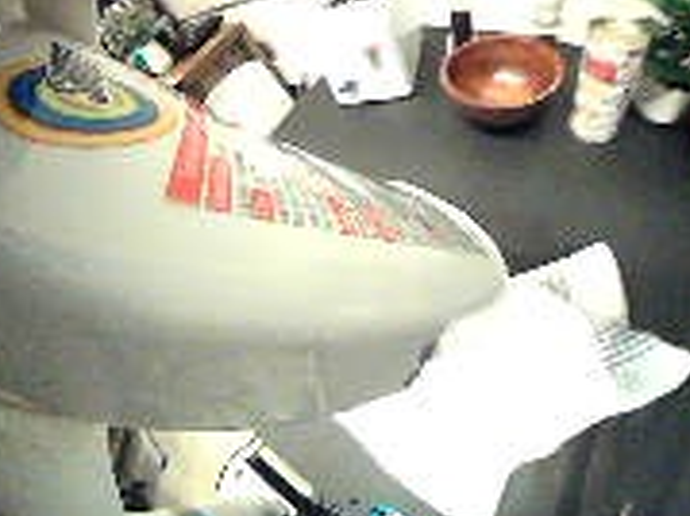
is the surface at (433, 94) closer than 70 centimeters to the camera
Yes.
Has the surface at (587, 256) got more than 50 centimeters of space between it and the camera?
No.
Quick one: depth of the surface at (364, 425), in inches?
Around 12.4 inches.
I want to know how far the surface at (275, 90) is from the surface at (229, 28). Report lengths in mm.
Around 409 millimeters.
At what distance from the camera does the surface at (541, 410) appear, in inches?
Around 9.3 inches.
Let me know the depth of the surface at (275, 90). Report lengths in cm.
Around 96.2 centimeters.
